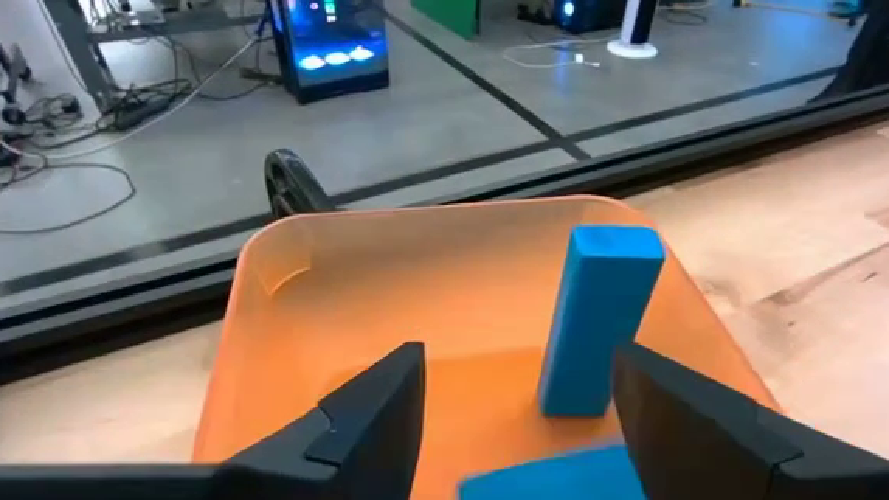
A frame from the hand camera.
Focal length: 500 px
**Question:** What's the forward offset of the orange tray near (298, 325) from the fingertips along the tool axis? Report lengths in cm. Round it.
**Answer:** 6

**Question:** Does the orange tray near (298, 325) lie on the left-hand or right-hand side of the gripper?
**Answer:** left

